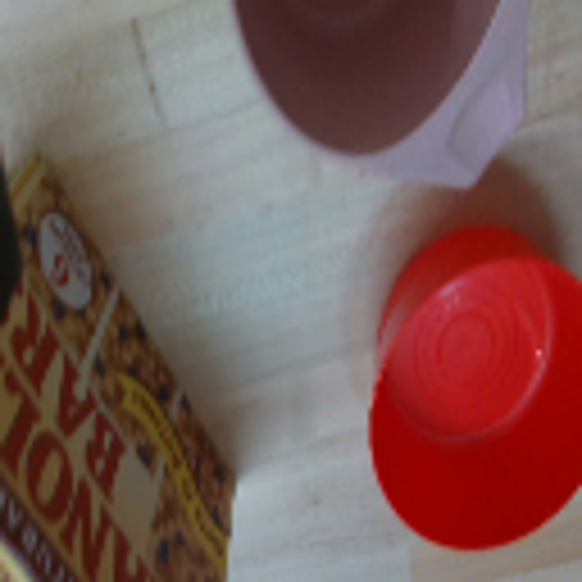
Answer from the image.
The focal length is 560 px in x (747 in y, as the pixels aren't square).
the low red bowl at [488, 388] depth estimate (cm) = 29.7
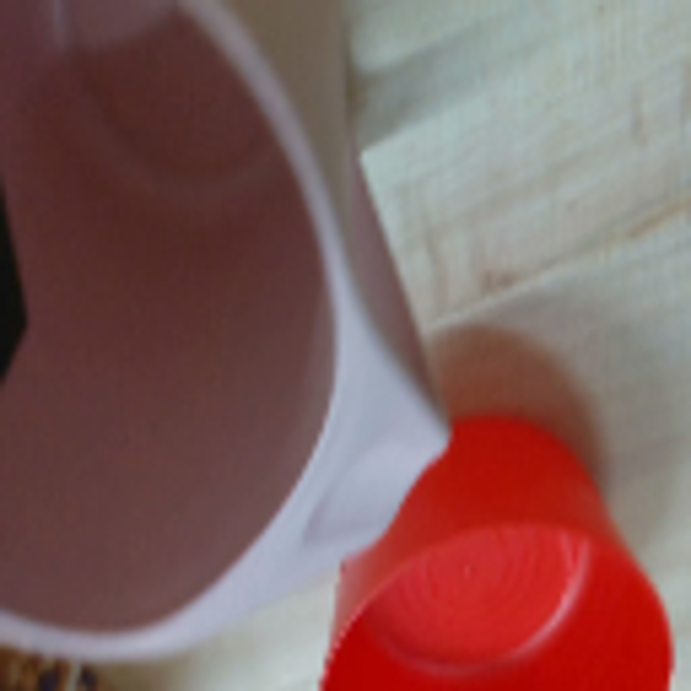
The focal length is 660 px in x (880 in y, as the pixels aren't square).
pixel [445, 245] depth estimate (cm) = 19.2
